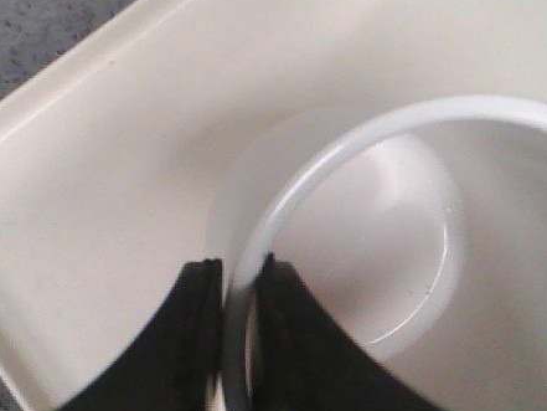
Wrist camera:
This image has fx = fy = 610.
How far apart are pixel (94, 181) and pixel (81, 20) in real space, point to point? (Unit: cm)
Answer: 7.0 centimetres.
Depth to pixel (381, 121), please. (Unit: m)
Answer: 0.109 metres.
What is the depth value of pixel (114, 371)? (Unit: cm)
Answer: 7.9 centimetres.
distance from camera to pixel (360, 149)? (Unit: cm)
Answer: 11.0 centimetres.
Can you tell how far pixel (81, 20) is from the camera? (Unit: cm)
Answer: 25.2 centimetres.
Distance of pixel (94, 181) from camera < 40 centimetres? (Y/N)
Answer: Y.
